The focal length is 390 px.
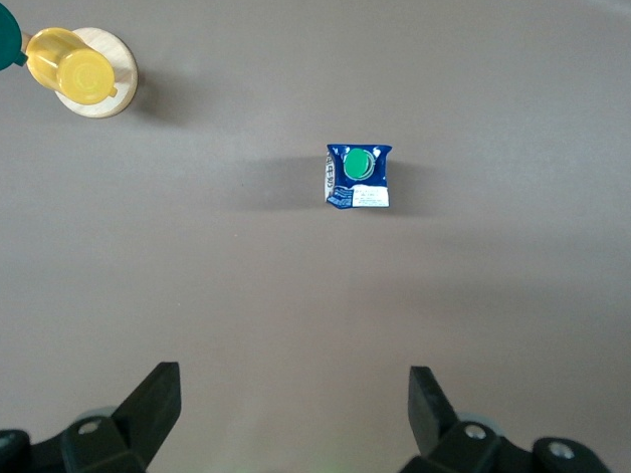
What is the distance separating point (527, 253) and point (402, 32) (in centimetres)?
39.6

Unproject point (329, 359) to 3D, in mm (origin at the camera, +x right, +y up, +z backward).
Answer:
(23, -208, -659)

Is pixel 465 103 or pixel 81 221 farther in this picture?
pixel 81 221

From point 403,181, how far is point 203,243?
1.107ft

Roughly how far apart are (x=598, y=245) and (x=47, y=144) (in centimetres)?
89.8

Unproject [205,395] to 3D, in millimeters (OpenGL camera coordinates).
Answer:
(-192, -278, -677)

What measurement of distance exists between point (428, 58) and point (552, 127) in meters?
0.218

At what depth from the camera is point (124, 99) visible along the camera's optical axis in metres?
0.601

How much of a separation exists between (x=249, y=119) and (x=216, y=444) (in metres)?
0.566

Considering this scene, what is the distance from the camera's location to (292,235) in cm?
63.1

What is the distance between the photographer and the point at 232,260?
642 mm

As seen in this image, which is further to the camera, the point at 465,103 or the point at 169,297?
the point at 169,297

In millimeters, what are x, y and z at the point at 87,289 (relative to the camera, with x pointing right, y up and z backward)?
(-385, -90, -658)

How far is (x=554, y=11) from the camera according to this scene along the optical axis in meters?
0.570

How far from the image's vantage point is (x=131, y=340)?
668 millimetres

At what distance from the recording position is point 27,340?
675 millimetres

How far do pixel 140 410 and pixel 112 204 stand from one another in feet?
1.965

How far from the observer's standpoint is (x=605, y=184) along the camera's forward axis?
600mm

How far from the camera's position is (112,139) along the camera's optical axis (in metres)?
0.621

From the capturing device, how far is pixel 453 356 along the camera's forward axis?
65.0 centimetres

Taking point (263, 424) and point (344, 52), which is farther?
point (263, 424)
